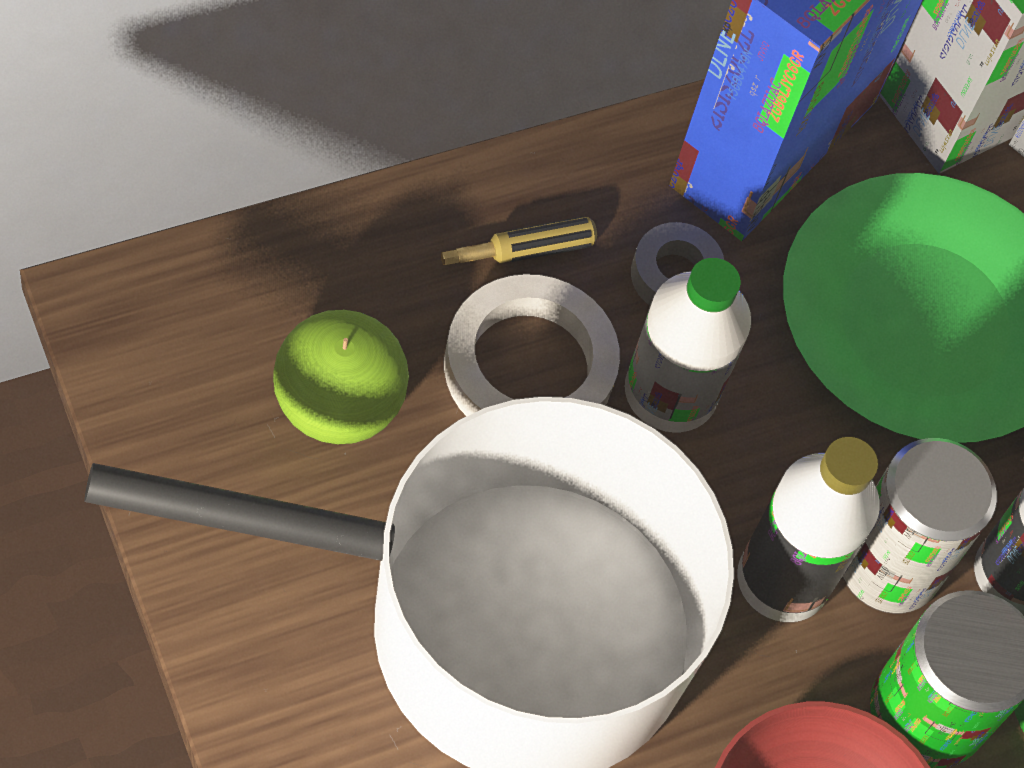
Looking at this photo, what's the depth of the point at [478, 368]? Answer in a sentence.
Seen from the camera, the point at [478, 368] lies at a depth of 150 centimetres.

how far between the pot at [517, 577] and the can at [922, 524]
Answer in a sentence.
Going straight from the pot at [517, 577] to the can at [922, 524] covers 25 centimetres.

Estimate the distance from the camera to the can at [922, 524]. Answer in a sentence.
Seen from the camera, the can at [922, 524] lies at a depth of 138 centimetres.

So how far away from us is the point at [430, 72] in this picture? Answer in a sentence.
Looking through the camera, the point at [430, 72] is about 207 centimetres away.

